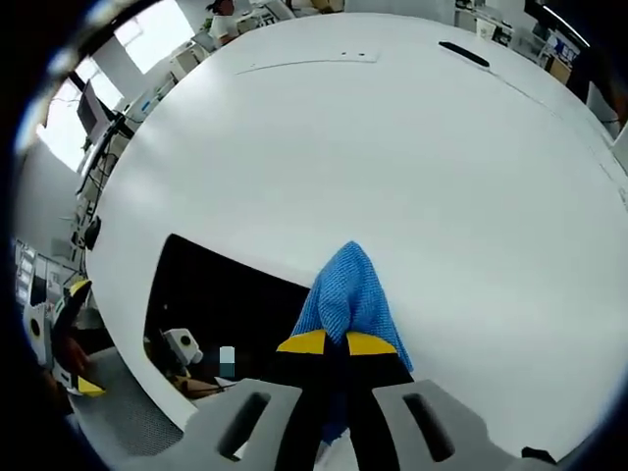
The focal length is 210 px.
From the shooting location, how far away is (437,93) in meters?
0.197

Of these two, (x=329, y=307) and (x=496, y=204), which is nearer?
(x=329, y=307)

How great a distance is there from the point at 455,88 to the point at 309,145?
0.246 metres

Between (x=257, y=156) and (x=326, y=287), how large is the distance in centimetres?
16.3

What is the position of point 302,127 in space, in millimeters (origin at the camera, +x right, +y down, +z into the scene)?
(-23, -122, 204)

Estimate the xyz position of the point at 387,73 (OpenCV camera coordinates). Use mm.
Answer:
(95, -247, 226)

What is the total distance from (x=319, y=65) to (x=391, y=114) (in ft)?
0.629

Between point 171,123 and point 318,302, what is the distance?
491 mm

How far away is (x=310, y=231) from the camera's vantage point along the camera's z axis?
0.160m

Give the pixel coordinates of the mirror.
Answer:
(228, 299)

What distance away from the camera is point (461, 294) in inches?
4.85

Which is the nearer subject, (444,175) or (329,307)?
(329,307)

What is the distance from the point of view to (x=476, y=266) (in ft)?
0.417

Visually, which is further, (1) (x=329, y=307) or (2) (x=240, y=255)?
(2) (x=240, y=255)

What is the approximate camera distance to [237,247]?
16.7 cm

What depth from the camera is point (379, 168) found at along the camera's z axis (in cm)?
16.9

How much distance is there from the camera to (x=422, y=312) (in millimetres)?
126

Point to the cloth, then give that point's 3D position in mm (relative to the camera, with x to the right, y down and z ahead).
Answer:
(345, 296), at (12, 32, 107)

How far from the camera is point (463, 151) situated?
161 millimetres
